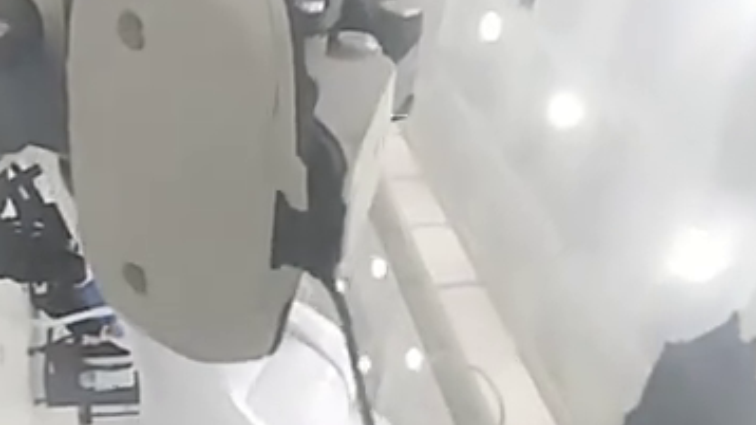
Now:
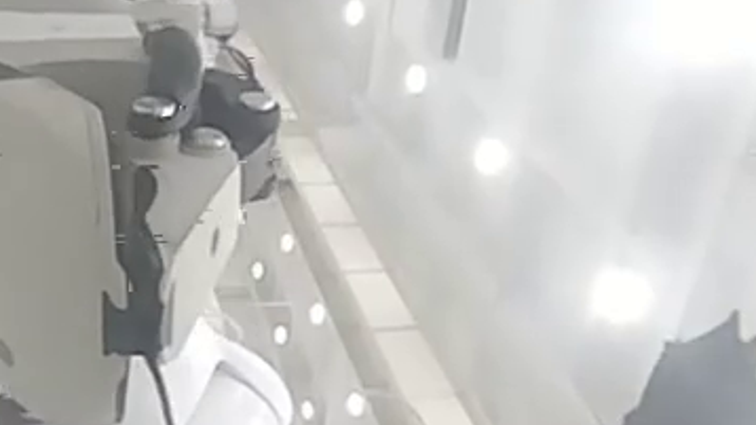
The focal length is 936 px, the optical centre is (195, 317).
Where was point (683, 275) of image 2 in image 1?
out of view
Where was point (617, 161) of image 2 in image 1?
[699, 117]
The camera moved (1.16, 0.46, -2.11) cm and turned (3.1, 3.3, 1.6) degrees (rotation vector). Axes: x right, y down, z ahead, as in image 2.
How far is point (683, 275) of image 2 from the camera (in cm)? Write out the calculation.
Same point in image 1: out of view, so can't triangulate
Depth by eye ~ 464.7 cm
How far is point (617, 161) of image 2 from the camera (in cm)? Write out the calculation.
Same point in image 1: (699, 117)
Lens distortion: small
Corrected for the turn = (699, 117) rotated by (-3.1, -3.3, -1.6) degrees = (622, 162)
Shift in x = 622 - 617 = 5 px, too small to triangulate
Depth by eye ~ 490.6 cm
